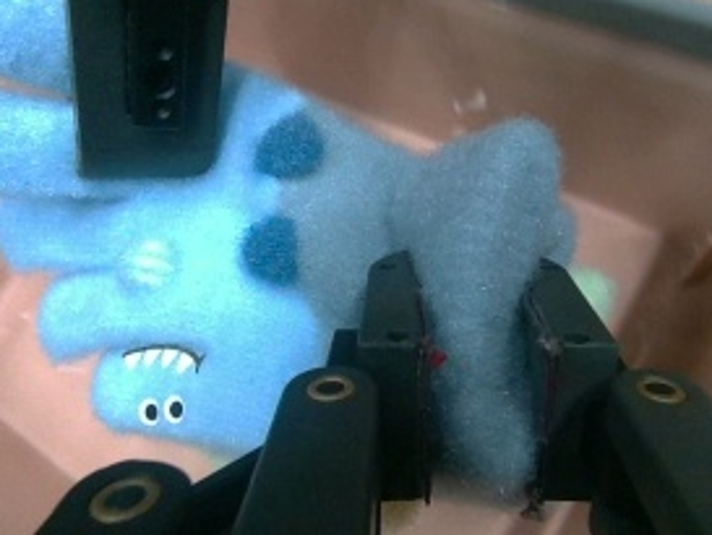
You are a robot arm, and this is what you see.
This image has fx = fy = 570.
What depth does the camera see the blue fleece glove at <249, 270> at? 10.4 cm
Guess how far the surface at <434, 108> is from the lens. 19.4 cm
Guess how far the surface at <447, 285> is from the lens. 8.6 cm
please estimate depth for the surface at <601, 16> 11.7 cm
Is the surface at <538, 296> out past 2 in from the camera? yes
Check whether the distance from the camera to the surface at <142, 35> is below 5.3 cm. no
